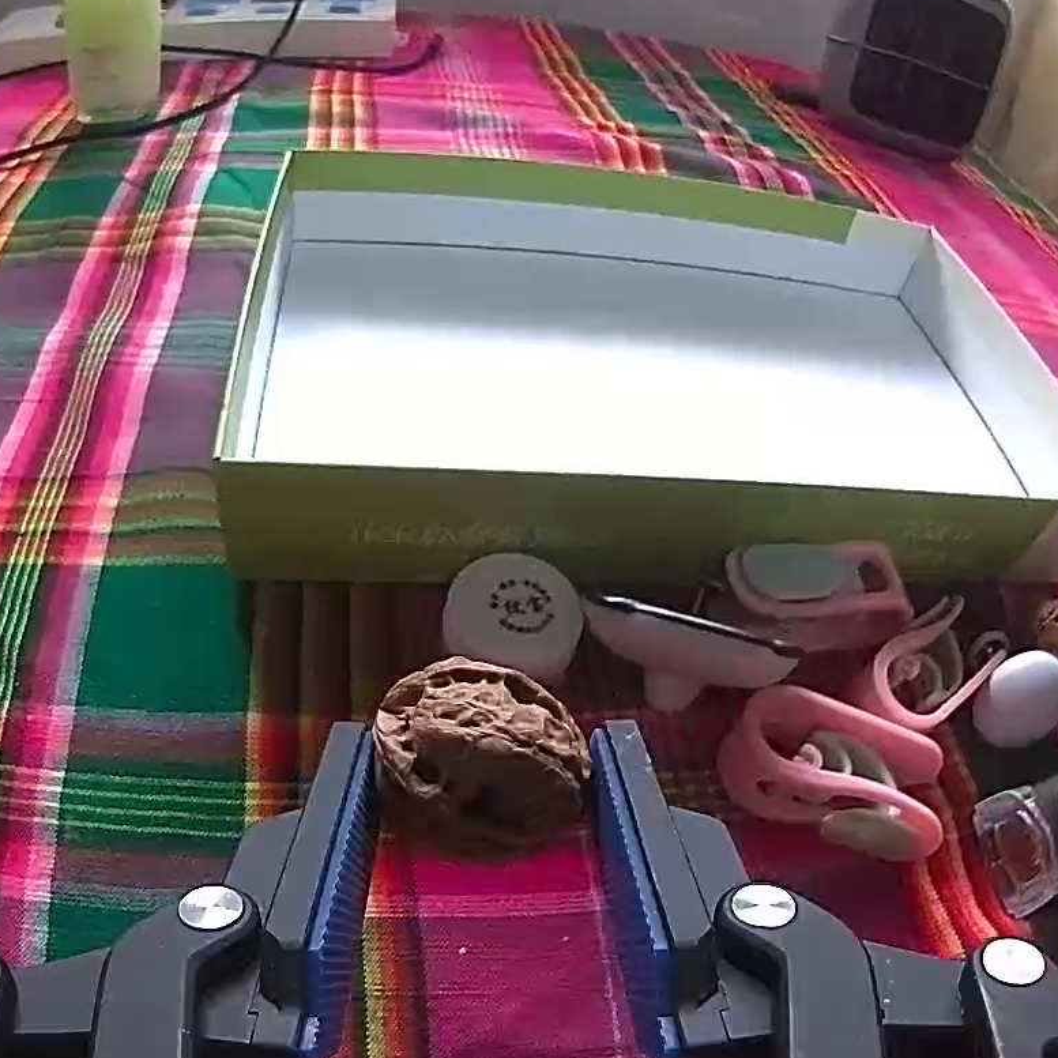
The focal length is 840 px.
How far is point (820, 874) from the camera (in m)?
0.148
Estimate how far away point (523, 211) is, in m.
0.266
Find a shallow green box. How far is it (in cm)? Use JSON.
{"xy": [646, 505], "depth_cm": 16.6}
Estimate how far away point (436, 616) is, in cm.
17.8
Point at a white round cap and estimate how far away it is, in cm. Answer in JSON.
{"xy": [514, 612], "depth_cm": 16.0}
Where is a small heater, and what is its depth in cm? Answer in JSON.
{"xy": [927, 44], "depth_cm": 39.1}
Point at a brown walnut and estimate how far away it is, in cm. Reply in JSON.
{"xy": [482, 755], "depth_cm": 10.4}
